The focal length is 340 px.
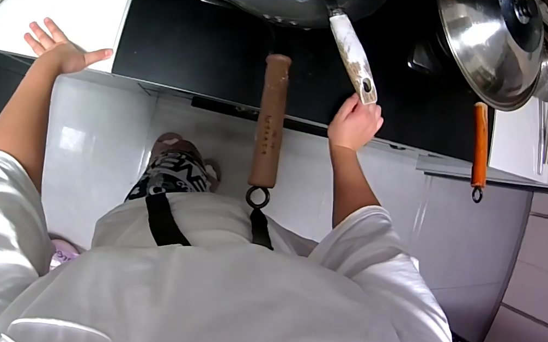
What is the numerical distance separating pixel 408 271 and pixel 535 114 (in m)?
0.882

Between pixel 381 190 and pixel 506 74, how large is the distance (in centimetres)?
108.5

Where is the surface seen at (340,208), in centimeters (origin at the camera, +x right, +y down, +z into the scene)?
(10.2, 5.8, 50.8)

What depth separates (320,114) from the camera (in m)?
0.612

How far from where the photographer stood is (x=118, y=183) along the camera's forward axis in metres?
1.232

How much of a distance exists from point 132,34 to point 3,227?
16.22 inches

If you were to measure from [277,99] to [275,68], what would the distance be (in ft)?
0.121

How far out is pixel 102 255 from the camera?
0.251m

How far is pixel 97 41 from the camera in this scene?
0.480 meters

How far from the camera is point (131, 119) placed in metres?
1.212

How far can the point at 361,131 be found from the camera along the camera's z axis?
58.4cm

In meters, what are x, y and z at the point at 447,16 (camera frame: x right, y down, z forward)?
(0.314, -0.249, 0.481)

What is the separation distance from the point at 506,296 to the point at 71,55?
267.1cm

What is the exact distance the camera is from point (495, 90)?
1.836 ft

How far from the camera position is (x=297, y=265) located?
11.66 inches

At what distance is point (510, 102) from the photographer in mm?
558

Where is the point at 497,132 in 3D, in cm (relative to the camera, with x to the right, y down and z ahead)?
(61.0, -7.3, 75.6)
